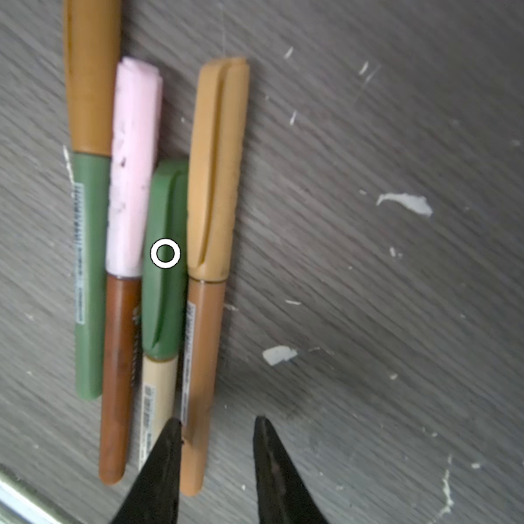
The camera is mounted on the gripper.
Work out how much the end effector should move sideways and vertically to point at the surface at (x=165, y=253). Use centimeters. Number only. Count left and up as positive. (+1.5, +5.1)
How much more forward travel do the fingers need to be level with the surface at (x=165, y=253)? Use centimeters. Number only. 1.7
